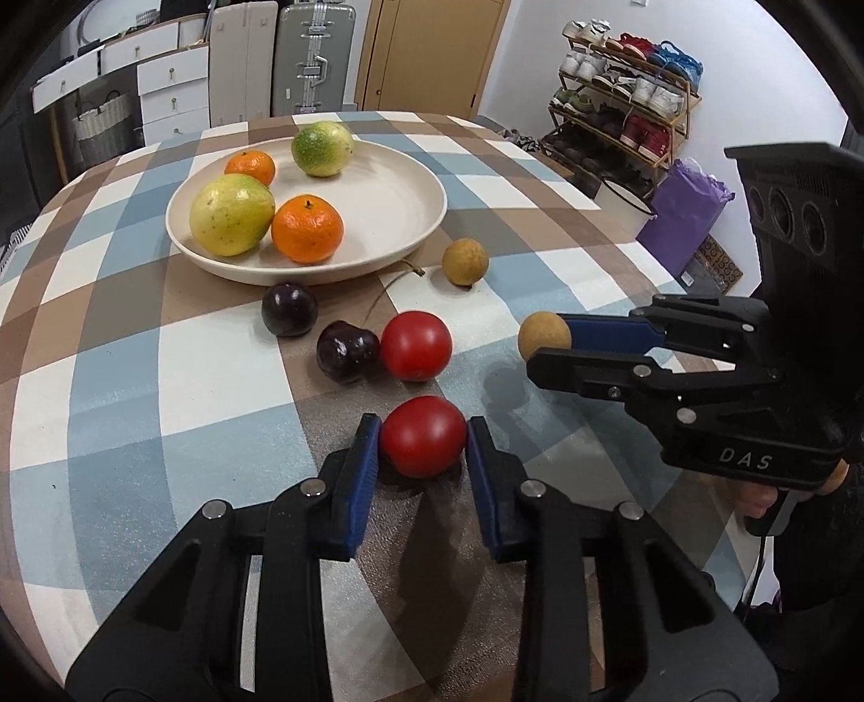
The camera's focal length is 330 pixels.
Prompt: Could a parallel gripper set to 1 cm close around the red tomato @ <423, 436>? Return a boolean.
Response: false

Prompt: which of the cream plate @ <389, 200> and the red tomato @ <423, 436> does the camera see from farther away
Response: Looks like the cream plate.

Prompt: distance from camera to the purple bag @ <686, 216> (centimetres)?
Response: Around 103.7 cm.

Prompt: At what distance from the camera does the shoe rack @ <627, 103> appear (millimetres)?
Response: 1080 mm or so.

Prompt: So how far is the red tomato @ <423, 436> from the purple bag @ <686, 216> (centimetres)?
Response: They're about 158.4 cm apart.

